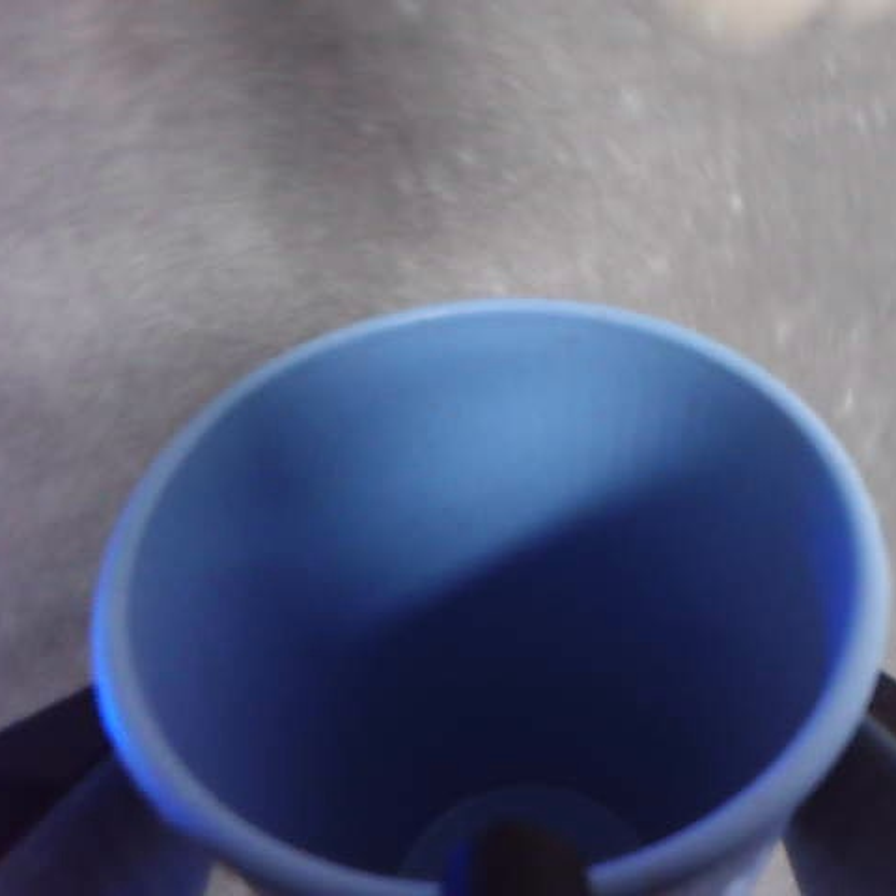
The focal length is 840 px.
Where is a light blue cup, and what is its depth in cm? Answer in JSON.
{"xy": [484, 560], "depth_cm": 12.5}
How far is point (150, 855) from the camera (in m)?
0.081
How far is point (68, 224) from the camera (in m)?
0.188
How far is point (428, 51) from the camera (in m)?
0.254
